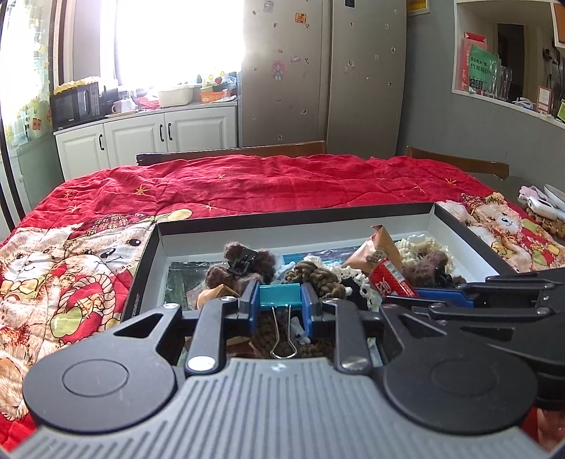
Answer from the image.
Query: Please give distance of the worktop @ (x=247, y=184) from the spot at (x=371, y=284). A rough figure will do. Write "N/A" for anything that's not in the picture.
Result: ~258 millimeters
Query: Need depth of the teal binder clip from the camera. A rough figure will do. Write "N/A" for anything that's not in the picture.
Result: ~137 millimeters
